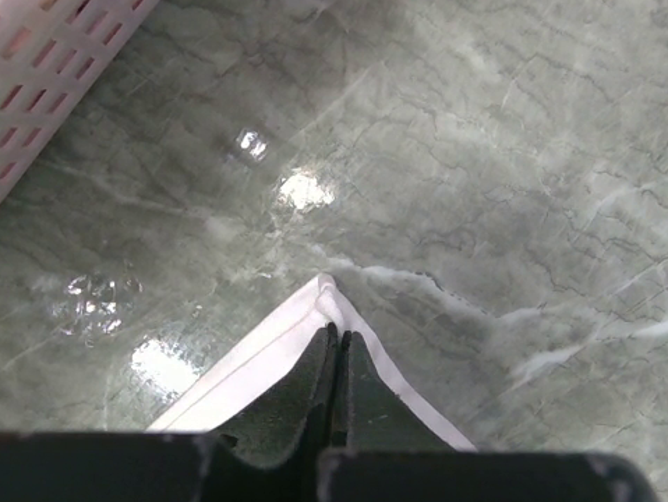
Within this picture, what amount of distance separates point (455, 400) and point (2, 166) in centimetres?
13.5

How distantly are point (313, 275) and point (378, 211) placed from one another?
0.026 metres

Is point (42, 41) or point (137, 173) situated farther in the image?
point (137, 173)

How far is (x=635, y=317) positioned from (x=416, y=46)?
0.100 m

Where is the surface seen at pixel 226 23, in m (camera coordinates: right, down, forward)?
(-0.030, -0.063, 0.155)

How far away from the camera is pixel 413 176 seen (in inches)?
6.09

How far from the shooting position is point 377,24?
0.154m

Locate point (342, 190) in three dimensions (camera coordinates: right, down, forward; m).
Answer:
(0.003, -0.017, 0.156)

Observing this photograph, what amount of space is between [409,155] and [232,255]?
0.058 m

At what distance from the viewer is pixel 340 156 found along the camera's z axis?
15.5 centimetres

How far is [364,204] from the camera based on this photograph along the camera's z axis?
0.511ft

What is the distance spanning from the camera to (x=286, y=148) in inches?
6.14

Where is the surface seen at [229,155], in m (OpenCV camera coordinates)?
(-0.029, -0.027, 0.157)

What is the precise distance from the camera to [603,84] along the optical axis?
0.496 ft

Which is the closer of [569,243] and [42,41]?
[42,41]

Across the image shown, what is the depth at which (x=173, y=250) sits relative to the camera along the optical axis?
0.159m

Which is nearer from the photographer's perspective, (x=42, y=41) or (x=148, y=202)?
(x=42, y=41)

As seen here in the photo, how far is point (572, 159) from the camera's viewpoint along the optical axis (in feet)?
0.500

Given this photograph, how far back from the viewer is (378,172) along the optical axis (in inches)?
6.11

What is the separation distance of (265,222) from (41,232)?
0.211 feet

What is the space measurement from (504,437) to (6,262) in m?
0.153
